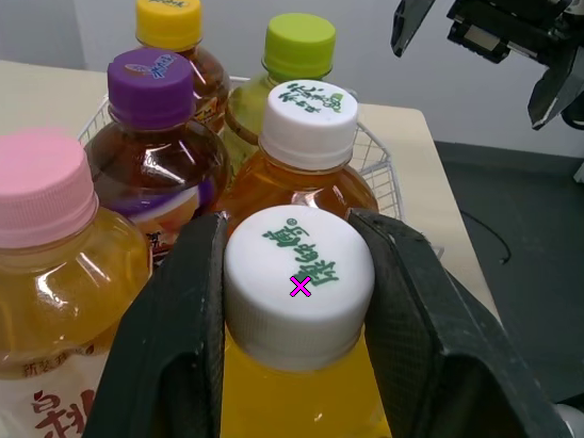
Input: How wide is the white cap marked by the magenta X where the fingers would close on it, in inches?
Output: 1.1 inches
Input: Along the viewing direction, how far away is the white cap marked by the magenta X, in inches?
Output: 3.0 inches
